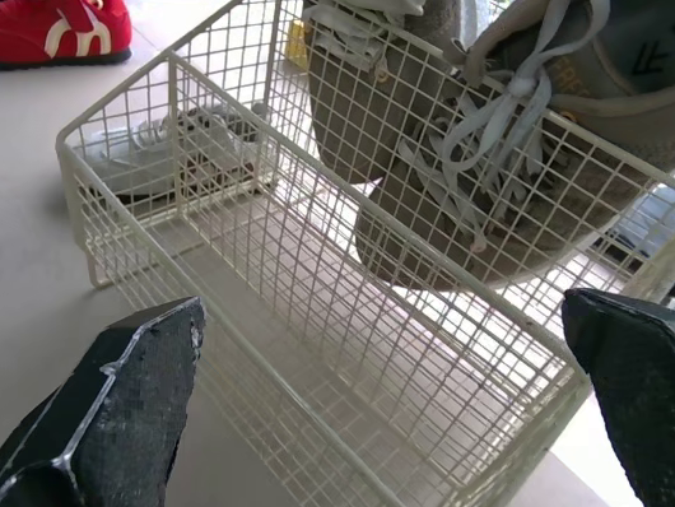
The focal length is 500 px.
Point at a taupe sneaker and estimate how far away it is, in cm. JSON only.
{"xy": [503, 194], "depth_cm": 24.1}
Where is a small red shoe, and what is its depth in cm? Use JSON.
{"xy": [59, 24], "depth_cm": 47.3}
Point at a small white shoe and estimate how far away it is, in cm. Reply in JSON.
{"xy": [133, 159], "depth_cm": 36.0}
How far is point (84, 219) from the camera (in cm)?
28.5
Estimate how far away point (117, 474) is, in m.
0.07
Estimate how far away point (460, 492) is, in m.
0.26
